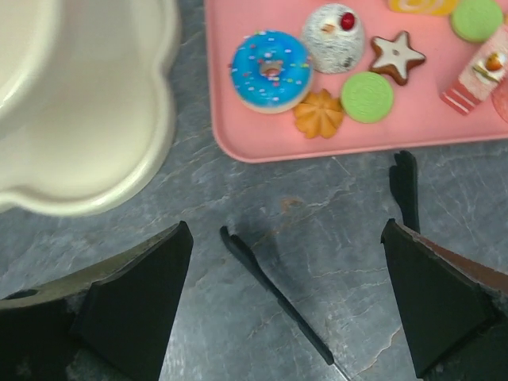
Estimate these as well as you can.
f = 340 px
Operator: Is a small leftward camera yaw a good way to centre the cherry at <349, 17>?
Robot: no
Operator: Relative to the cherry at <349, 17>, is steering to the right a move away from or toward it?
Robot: toward
